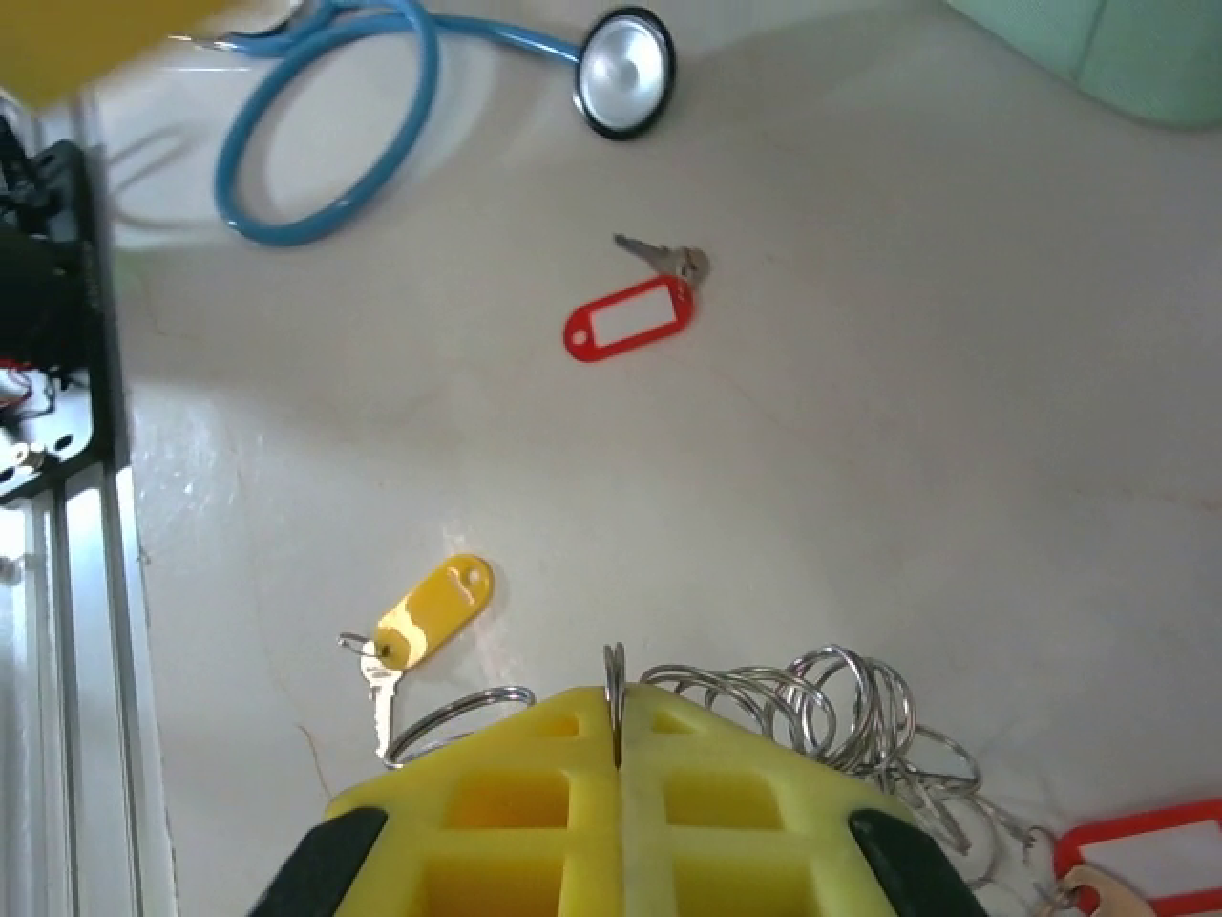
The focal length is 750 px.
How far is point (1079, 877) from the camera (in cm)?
18.1
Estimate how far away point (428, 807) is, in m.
0.064
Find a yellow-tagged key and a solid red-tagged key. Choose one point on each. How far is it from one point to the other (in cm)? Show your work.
Yellow-tagged key: at (455, 591), depth ≈ 25.7 cm
Solid red-tagged key: at (652, 310), depth ≈ 26.2 cm
Gap in the image plane ≈ 11.8 cm
Depth gap = 26.2 − 25.7 = 0.5 cm
Total distance = √(gap in the image plane² + depth gap²) = √(11.8² + 0.5²) = 11.8 cm
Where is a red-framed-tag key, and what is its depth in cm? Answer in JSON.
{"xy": [1165, 851], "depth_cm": 17.8}
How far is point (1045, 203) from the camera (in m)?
0.231
